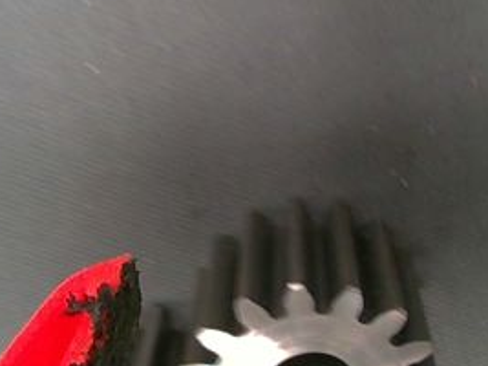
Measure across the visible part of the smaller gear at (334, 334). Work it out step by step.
Real size ~ 3.6 cm
Edges: (210, 353), (422, 322)
Size in the image = sqrt((422 - 210)**2 + (353 - 322)**2) = 214 px
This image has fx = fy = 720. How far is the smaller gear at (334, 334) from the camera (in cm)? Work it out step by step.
Distance = focal length * real size / size in the image = 720 * 3.6 / 214 = 12.1 cm
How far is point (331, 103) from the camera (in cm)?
12.4
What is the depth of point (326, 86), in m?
0.12
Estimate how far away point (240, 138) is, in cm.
12.6
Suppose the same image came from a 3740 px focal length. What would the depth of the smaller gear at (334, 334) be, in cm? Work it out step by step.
Distance = focal length * real size / size in the image = 3740 * 3.6 / 214 = 62.9 cm
